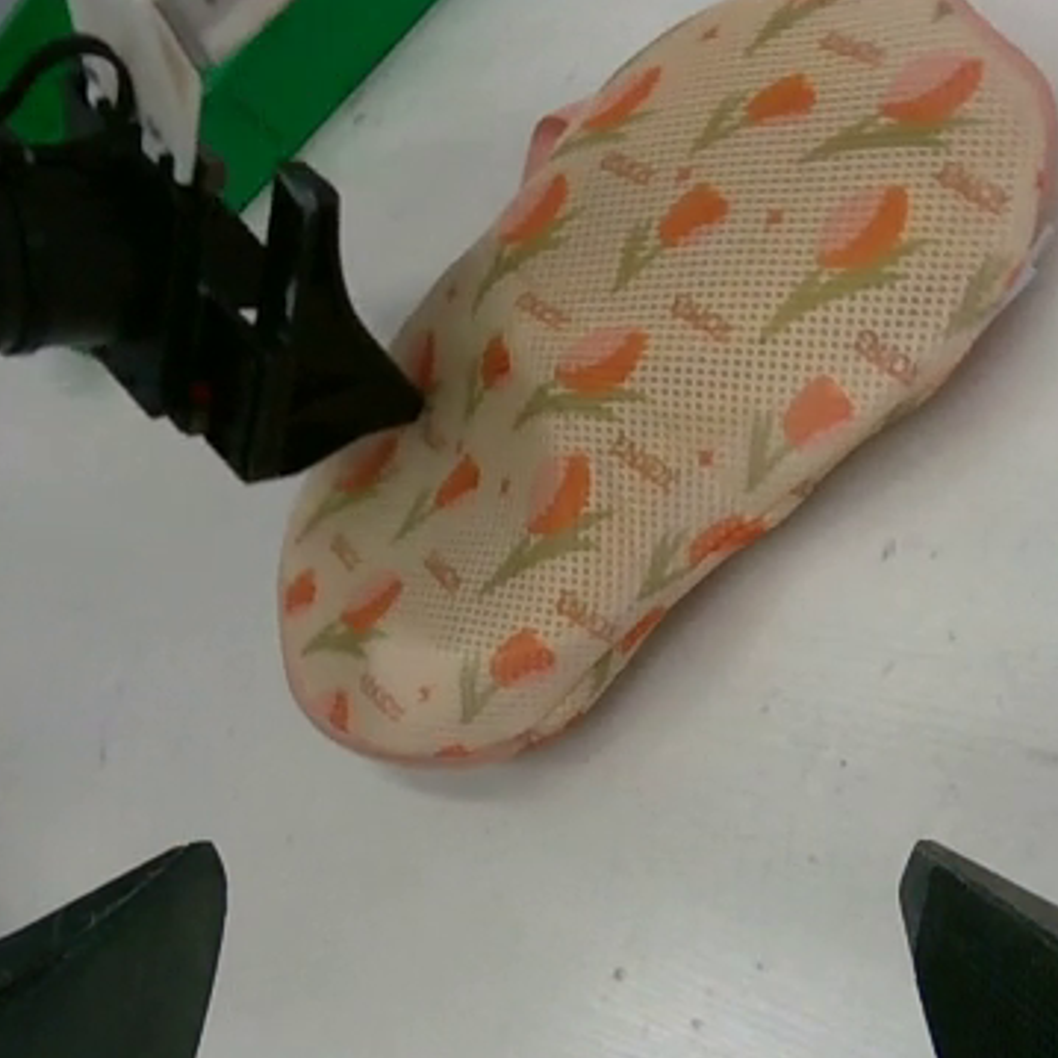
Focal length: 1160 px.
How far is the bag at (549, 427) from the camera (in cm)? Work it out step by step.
Actual span: about 30.6 cm
Endpoints: (284, 671), (990, 23)
Apparent span = sqrt((990 - 284)^2 + (671 - 23)^2) = 958 px
Distance = focal length * actual span / apparent span = 1160 * 30.6 / 958 = 37.1 cm
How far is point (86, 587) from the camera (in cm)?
61.8
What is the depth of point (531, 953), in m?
0.402
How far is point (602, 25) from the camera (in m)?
0.483
